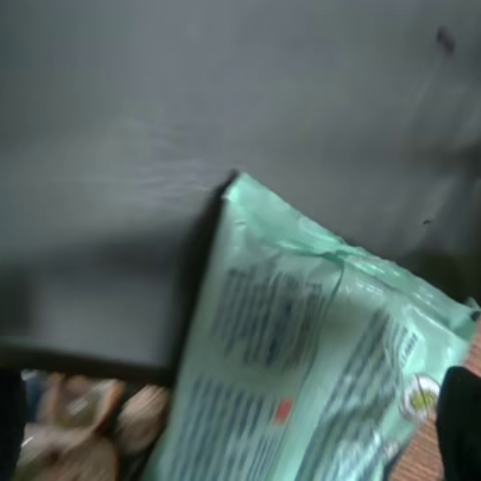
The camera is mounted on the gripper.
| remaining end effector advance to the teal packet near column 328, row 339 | 0.9in |
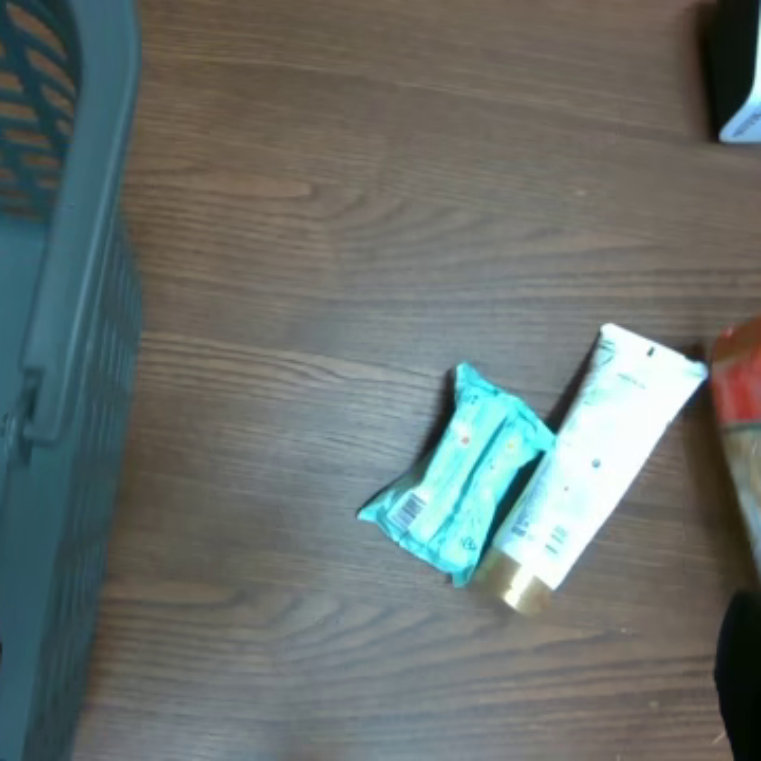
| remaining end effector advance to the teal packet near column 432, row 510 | 11.4in |
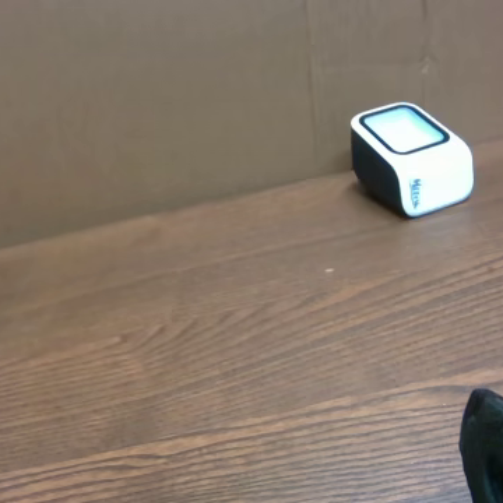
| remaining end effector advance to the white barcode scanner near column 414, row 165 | 14.9in |
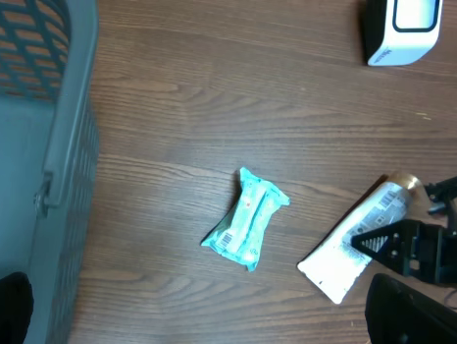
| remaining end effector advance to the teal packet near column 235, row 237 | 11.4in |
